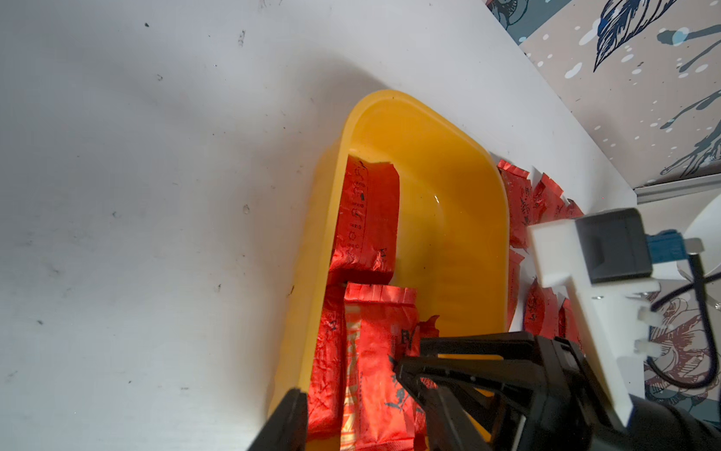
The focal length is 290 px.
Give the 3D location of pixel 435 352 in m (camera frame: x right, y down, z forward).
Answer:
(0.052, 0.082, 0.198)

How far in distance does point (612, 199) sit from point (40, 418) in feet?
2.702

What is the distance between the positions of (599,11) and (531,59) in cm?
9.6

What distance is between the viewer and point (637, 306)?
14.5 centimetres

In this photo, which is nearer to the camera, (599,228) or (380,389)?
(599,228)

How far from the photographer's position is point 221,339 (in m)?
0.174

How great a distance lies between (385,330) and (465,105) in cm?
26.7

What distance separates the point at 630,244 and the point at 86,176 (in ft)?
0.864

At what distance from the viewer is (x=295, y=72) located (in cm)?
22.3

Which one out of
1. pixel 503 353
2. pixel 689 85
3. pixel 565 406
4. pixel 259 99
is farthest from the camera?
pixel 689 85

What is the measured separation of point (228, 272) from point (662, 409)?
0.791 feet

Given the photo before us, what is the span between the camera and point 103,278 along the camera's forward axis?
150 millimetres

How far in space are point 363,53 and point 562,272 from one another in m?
0.227

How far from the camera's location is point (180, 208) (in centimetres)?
17.2

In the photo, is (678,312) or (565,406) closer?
(565,406)

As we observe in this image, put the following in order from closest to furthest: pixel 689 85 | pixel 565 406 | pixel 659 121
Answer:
pixel 565 406
pixel 689 85
pixel 659 121

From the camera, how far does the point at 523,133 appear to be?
410mm

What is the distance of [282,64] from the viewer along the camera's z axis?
0.219 meters

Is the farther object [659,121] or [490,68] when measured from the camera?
[659,121]

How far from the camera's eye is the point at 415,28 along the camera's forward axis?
307 mm

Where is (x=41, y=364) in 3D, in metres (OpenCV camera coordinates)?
(-0.144, 0.059, 0.135)

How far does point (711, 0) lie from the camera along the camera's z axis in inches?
15.23

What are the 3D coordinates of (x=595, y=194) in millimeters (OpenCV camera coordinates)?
(451, -56, 546)
